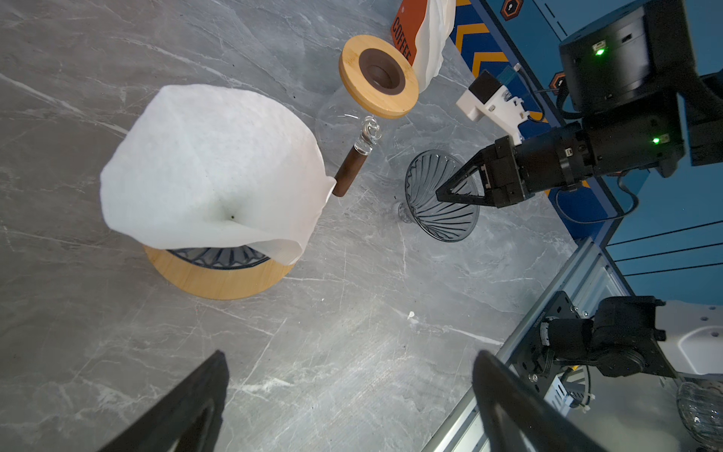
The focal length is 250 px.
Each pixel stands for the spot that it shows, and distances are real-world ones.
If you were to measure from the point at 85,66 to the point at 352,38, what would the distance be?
11.78 inches

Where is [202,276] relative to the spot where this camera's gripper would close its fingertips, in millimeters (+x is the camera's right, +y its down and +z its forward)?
(-105, -14, 85)

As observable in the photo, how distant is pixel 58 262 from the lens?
22.5cm

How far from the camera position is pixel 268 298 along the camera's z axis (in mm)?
284

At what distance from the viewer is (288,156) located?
176 mm

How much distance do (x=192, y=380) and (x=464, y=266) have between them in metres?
0.409

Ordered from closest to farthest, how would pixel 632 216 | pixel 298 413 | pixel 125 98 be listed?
pixel 298 413
pixel 125 98
pixel 632 216

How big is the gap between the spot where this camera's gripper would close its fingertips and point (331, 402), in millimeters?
228

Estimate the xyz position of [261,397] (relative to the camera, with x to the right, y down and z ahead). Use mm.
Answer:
(-91, 165, 254)

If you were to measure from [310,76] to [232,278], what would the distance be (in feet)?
1.112

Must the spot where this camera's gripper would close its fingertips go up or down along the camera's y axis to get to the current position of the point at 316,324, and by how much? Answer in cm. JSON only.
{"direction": "down", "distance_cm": 6.1}

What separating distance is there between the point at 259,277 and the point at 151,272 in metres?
0.138

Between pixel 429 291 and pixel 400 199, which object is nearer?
pixel 429 291

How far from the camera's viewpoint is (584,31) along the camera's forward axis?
21.5 centimetres

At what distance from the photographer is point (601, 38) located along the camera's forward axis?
0.645ft

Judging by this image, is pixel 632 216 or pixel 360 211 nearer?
pixel 360 211

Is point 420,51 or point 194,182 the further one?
point 420,51

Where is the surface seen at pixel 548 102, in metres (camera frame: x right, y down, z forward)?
(0.447, -0.251, 0.575)

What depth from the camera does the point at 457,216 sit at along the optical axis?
332 mm

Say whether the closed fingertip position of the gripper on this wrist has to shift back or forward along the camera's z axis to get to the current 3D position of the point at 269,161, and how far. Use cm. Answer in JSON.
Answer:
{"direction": "forward", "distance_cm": 8.9}

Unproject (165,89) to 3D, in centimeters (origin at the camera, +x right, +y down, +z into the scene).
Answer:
(-9.9, -6.5, 13.5)

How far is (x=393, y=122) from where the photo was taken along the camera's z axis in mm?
451

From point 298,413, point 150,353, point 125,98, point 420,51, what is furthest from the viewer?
point 420,51

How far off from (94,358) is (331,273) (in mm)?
226

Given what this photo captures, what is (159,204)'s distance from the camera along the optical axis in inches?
5.16

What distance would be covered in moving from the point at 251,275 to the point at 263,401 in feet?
0.475

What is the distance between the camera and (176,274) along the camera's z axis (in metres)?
0.174
